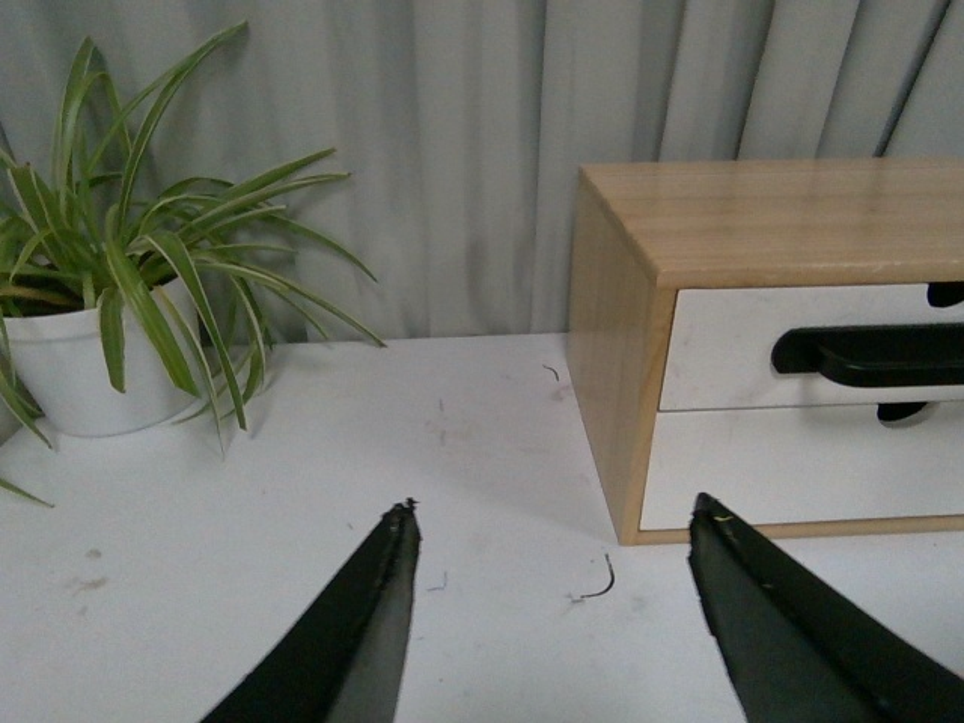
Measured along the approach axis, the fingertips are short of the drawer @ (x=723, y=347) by 8.5in.
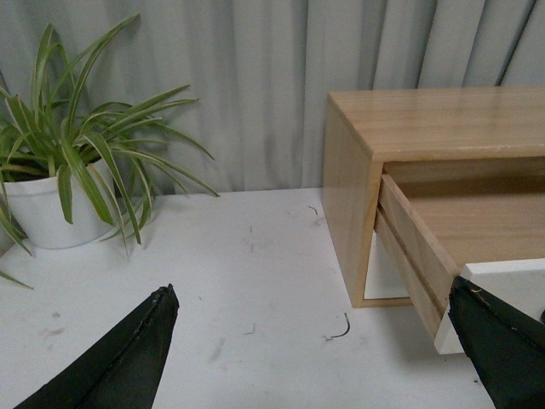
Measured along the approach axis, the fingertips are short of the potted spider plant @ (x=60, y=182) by 11.4in.
